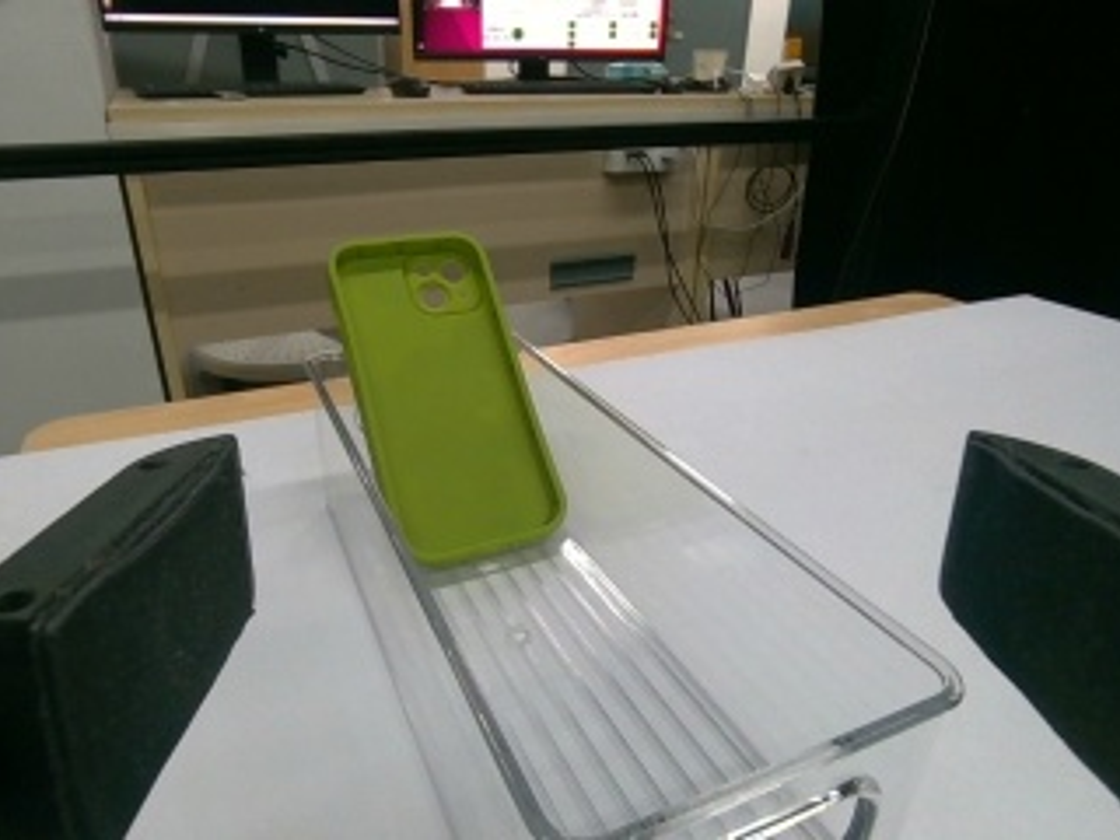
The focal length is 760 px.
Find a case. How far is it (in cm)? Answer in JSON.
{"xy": [449, 404], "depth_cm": 33.8}
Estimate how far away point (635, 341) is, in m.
0.640
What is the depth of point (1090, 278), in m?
1.299
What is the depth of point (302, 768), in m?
0.232
